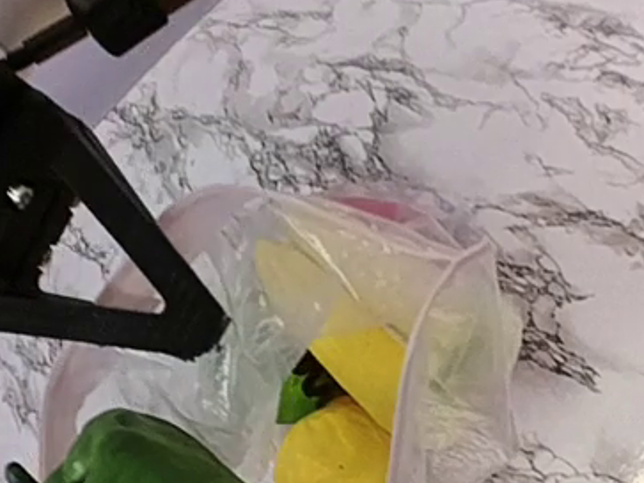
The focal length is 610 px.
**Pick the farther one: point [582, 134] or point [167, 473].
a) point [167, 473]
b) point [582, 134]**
b)

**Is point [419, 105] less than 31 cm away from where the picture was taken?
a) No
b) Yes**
a)

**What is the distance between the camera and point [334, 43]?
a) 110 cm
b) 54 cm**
b)

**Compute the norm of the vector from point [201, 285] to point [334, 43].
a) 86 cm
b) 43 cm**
b)

